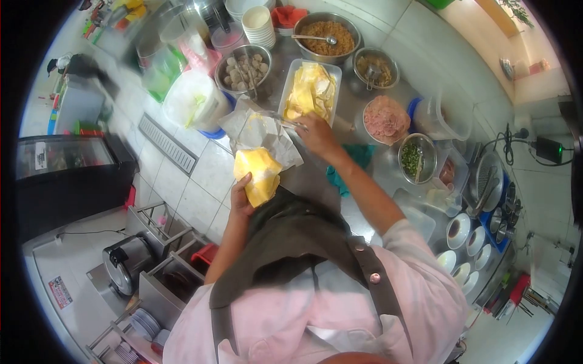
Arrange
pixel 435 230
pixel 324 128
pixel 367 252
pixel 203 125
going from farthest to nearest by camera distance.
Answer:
pixel 435 230
pixel 203 125
pixel 324 128
pixel 367 252

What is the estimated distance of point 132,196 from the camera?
1.585 metres

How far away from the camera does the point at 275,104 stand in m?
0.576

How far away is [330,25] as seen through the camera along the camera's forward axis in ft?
1.549

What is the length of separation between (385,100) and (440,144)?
12.75 inches

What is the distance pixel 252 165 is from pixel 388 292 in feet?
1.286

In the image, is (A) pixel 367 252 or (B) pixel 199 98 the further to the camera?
(B) pixel 199 98

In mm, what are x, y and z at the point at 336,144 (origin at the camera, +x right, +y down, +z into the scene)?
(83, -95, 439)

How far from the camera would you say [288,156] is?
0.579 m

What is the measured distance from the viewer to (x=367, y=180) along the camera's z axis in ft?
1.326

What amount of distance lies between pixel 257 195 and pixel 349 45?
1.853ft

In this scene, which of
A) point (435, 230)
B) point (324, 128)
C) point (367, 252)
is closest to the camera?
point (367, 252)

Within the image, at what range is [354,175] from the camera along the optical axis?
415 millimetres

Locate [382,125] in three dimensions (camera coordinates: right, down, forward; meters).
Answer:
(0.238, -0.176, 0.499)

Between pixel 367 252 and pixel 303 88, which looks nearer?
pixel 367 252

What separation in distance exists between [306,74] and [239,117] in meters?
0.266

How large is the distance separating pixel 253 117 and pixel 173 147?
1.513m

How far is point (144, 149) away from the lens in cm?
155.8

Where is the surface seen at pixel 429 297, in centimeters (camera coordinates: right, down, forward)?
(15.3, 13.7, 15.4)

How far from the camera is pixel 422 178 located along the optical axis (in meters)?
0.595

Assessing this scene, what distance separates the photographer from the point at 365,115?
0.525 metres

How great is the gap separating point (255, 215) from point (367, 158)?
41.4 cm
